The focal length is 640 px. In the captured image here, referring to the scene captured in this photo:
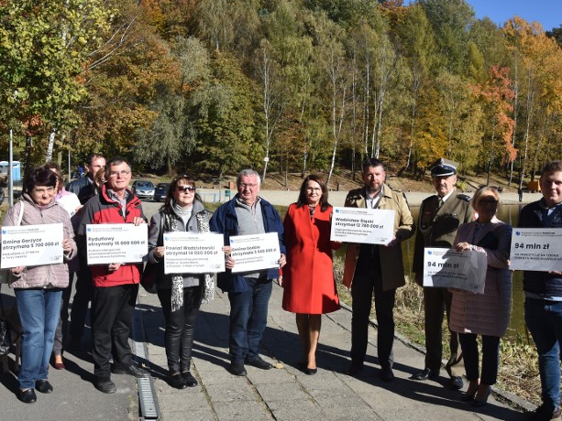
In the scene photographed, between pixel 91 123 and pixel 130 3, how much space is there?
8.14 metres

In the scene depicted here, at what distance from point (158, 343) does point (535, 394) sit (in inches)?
156

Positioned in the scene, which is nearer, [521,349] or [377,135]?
[521,349]

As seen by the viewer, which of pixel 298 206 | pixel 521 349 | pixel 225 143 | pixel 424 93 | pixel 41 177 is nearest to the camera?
pixel 41 177

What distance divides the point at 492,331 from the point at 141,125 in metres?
27.4

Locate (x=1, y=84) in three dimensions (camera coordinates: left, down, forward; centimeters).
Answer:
(655, -295, 1493)

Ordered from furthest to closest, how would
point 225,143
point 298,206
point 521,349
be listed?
point 225,143 > point 521,349 > point 298,206

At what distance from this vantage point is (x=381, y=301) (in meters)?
6.13

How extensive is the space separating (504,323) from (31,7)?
47.6 ft

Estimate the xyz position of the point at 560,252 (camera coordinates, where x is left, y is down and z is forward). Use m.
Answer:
(-2.10, 0.31, 4.89)

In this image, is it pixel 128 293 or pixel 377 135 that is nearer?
pixel 128 293

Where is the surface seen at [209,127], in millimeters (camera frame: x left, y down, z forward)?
(5521, -6402, 49571)

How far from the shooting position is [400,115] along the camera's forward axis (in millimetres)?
57893

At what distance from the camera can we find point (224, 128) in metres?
49.8

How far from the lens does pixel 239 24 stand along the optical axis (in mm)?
58802

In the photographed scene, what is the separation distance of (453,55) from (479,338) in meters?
65.5

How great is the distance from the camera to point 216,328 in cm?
807

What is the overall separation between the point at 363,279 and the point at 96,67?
1015 inches

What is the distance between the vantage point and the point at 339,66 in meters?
57.3

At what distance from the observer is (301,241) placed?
248 inches

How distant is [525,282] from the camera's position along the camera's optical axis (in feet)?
17.2

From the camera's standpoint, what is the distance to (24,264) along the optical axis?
203 inches

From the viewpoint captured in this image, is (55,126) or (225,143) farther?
(225,143)
